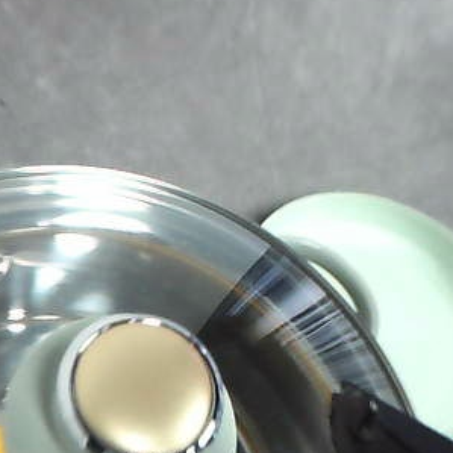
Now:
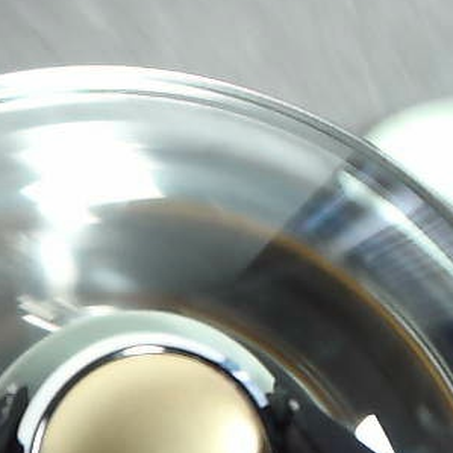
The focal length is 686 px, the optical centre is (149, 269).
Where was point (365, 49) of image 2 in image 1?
[273, 143]
